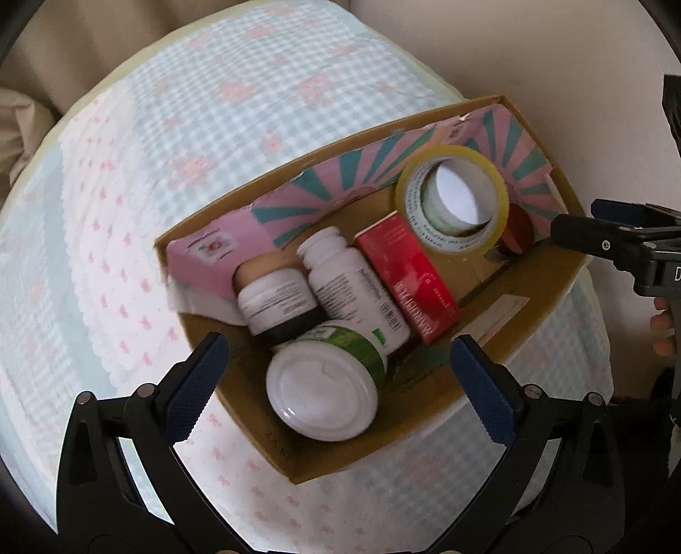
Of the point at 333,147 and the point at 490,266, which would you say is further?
the point at 490,266

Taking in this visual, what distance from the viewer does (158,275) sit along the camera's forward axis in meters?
0.223

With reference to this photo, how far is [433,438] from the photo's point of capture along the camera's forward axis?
0.203 metres

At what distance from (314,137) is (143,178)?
8.34 inches

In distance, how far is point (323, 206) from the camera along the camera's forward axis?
213 millimetres

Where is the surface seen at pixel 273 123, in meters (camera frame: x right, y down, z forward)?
(-0.073, -0.157, 0.257)

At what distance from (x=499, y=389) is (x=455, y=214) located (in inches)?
6.57

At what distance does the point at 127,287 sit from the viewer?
21.7 cm

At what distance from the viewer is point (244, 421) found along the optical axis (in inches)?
4.91

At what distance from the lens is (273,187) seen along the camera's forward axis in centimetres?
15.6

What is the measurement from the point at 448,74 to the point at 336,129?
401 millimetres

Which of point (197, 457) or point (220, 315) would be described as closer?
point (220, 315)

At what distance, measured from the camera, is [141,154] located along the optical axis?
0.791 feet

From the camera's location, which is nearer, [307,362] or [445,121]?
[307,362]

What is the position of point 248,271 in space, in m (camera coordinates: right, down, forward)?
(-0.077, 0.006, 0.212)

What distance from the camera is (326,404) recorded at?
0.135 metres

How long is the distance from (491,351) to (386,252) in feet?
0.349

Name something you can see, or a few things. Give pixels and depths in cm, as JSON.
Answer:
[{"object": "white bottle", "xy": [353, 290], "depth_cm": 19.0}, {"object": "white label", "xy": [277, 305], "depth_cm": 17.9}, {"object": "green-labelled jar", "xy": [326, 390], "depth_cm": 13.6}, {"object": "red carton", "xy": [409, 277], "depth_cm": 19.8}, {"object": "cardboard box", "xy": [549, 298], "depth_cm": 13.5}]
